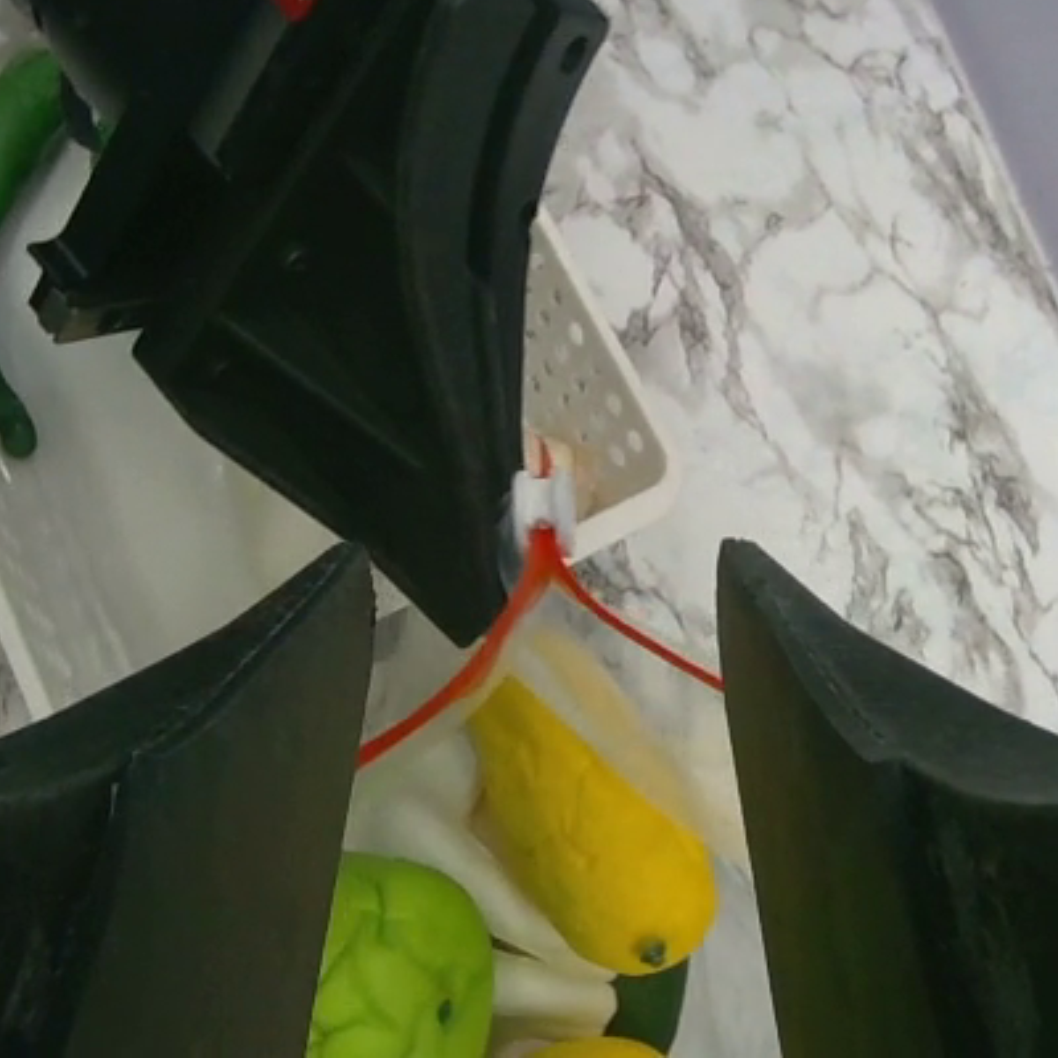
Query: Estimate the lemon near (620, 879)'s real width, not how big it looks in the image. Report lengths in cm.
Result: Around 3.7 cm across.
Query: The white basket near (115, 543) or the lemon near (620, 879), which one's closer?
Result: That's the lemon.
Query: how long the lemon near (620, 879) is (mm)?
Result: Around 76 mm, longest side.
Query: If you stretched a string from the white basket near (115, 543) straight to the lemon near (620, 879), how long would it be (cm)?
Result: ~21.9 cm
